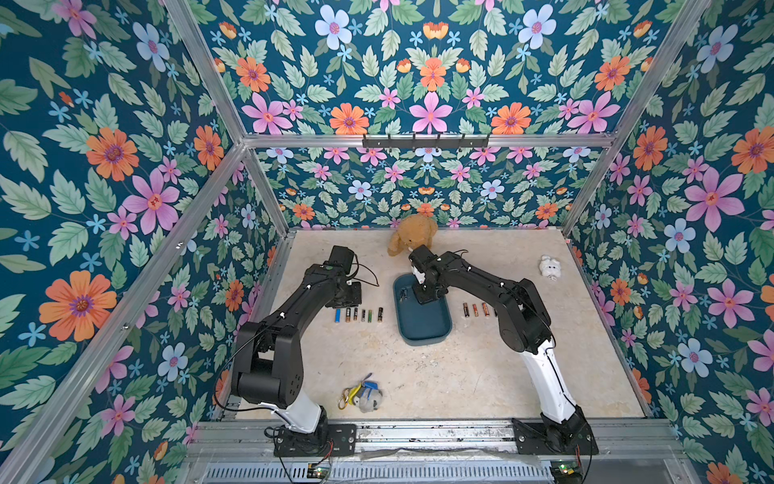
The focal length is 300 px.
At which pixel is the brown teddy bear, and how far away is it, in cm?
(412, 229), 98.2 cm
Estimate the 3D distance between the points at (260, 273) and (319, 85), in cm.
68.5
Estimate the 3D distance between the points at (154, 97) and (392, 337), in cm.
84.4
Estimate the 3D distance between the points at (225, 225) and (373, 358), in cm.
61.0
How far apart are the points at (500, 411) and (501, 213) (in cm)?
73.3
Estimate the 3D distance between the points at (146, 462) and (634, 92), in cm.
153.7
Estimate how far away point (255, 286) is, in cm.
108.5
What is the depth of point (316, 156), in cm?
100.9
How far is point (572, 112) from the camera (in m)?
0.897
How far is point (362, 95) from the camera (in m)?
0.853
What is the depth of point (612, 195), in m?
1.000
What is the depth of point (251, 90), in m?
0.845
